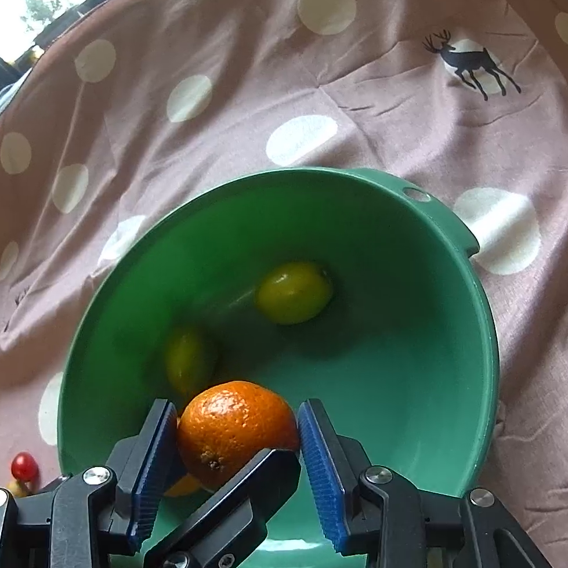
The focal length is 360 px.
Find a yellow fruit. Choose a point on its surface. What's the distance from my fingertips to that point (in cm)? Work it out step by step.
Where the fingertips would meet: at (243, 415), depth ≈ 12.9 cm
Yellow fruit: at (295, 291), depth ≈ 19.4 cm
Forward = object depth - fingertip depth = 19.4 - 12.9 = 6.5 cm
Right of the fingertips ≈ 2.9 cm
Down from the fingertips ≈ -5.0 cm
Total distance = sqrt(forward^2 + right^2 + down^2) = sqrt(6.5^2 + 2.9^2 + (-5.0)^2) = 8.7 cm
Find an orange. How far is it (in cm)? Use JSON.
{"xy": [234, 419], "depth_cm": 11.2}
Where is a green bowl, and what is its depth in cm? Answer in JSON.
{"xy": [401, 362], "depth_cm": 17.0}
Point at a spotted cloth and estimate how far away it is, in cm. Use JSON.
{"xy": [427, 50], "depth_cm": 24.8}
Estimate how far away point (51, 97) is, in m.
0.410
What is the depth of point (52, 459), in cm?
27.8
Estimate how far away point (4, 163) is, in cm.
46.1
